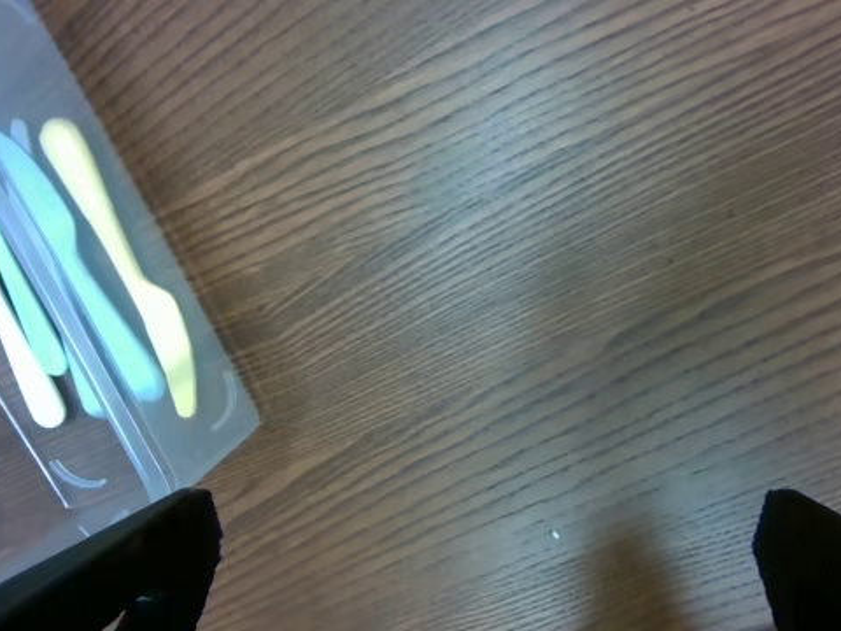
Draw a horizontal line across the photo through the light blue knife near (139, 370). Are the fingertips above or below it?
Below
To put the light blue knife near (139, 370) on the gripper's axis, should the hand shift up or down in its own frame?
Down
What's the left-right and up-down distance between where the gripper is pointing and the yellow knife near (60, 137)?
22.6cm left, then 3.2cm up
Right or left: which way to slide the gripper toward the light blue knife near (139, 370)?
Left
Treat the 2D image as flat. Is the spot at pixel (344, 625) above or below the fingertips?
Below
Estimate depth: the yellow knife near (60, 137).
Around 30.2cm
